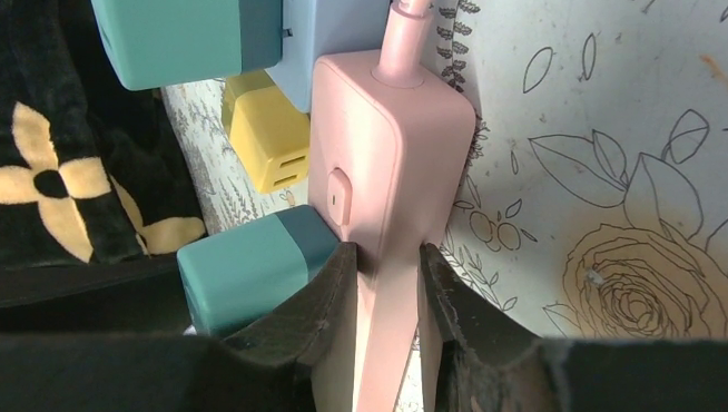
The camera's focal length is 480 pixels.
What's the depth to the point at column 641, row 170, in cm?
9.1 cm

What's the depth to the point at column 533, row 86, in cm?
10.7 cm

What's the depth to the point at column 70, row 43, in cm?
43.0 cm

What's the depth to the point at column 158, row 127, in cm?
50.3 cm

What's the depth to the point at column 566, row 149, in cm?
10.5 cm

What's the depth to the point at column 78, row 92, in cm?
42.6 cm

